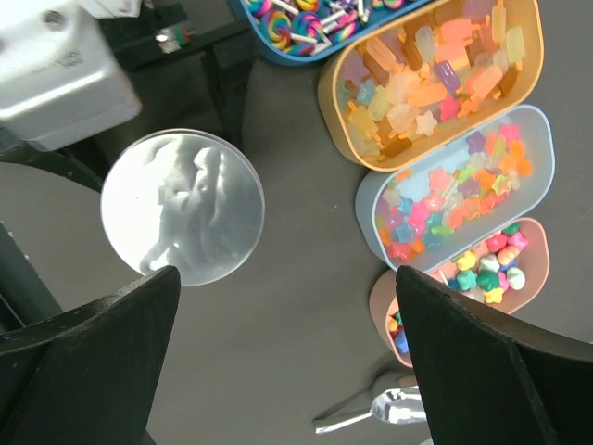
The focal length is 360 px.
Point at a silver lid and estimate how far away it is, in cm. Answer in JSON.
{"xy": [182, 195], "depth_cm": 19.0}
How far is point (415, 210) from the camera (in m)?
0.35
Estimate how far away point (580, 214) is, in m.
0.42
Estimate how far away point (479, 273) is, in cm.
38.4
